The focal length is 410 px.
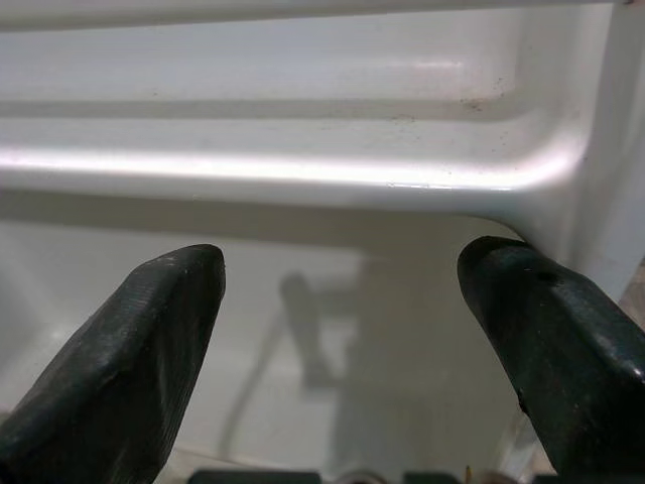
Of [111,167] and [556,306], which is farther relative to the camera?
[111,167]

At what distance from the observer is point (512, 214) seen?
9.4 centimetres

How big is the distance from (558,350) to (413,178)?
0.049 meters

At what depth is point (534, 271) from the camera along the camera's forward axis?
0.081 metres

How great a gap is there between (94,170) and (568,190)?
0.421 feet

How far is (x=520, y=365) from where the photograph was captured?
78 millimetres

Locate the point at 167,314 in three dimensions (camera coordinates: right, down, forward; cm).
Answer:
(-2.6, 1.2, 6.8)

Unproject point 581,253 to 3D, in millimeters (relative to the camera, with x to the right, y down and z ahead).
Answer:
(60, 3, 95)

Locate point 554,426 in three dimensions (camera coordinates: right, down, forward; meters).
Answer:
(0.039, 0.031, 0.069)

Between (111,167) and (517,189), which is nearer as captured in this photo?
(517,189)

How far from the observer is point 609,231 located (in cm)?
9.0

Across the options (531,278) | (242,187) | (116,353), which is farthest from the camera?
(242,187)

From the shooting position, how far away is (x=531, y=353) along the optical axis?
0.245 feet

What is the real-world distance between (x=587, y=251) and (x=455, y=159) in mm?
37

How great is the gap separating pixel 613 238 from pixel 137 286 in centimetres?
9.8

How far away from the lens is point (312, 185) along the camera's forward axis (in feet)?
0.345

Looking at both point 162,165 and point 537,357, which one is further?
point 162,165

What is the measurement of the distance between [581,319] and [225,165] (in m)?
0.089

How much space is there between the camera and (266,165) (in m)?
0.109

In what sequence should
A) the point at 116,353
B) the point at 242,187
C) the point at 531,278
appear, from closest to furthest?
the point at 116,353 → the point at 531,278 → the point at 242,187

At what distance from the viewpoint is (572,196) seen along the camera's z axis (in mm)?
90

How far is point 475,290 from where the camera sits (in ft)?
0.324
